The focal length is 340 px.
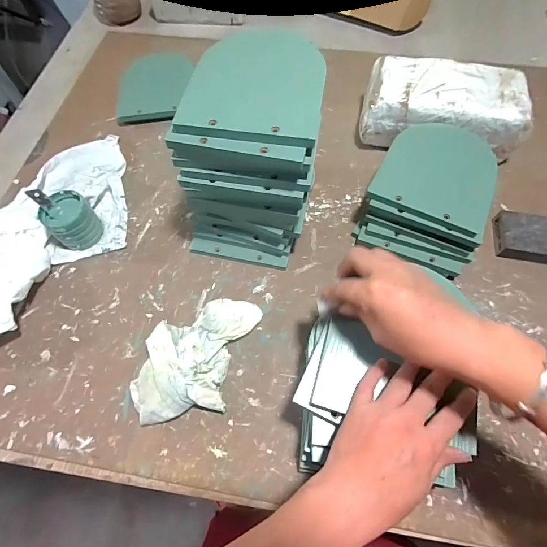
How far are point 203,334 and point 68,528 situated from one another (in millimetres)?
1263

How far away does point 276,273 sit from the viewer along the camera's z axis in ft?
1.666

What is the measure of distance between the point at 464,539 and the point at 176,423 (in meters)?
0.340

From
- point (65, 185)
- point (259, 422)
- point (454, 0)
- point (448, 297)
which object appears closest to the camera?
point (448, 297)

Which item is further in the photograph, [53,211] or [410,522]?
[53,211]

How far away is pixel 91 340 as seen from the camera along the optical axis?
467 mm

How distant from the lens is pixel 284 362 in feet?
1.468

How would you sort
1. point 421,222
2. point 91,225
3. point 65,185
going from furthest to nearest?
point 65,185 → point 91,225 → point 421,222

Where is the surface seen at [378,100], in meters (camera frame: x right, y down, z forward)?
(0.164, -0.270, 0.534)

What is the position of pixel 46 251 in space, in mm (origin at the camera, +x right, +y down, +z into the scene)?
(-341, -33, 515)

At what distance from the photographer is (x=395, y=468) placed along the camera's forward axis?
0.264 meters

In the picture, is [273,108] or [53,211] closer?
[273,108]

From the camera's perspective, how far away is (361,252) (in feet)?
1.057

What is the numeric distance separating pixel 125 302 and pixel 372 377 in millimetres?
355

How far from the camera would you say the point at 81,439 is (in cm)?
41.4

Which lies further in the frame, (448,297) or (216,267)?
(216,267)

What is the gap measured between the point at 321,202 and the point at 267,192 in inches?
7.74

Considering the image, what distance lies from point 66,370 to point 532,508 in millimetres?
572

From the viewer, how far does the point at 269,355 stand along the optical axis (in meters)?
0.455

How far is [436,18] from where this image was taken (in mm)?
794

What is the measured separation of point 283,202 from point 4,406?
434mm

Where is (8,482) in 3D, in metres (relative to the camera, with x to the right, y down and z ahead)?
(-0.982, 0.773, 1.270)

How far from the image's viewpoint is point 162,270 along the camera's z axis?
514 mm
